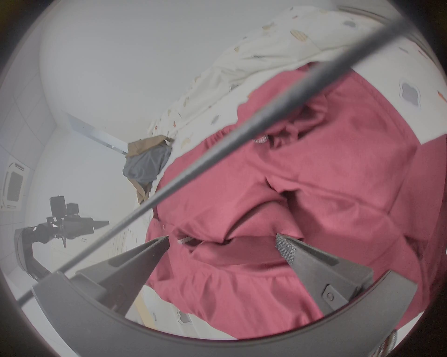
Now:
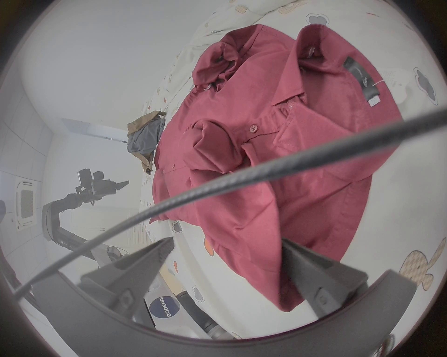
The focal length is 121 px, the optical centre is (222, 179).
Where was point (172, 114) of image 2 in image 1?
[183, 148]
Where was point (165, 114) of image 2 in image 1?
[172, 140]
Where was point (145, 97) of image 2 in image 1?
[153, 115]
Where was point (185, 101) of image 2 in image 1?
[208, 140]
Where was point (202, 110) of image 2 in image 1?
[240, 170]
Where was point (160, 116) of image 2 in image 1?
[166, 142]
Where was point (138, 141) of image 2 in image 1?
[136, 167]
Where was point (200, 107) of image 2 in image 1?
[236, 161]
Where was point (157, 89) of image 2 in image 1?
[168, 109]
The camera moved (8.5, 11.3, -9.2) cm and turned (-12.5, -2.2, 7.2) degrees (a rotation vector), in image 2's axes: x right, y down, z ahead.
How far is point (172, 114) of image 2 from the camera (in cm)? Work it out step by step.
Match in image 1: (183, 148)
Lens distortion: too large to triangulate
Estimated depth: about 56.1 cm
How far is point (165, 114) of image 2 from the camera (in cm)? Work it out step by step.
Match in image 1: (172, 140)
Lens distortion: too large to triangulate
Estimated depth: about 71.8 cm
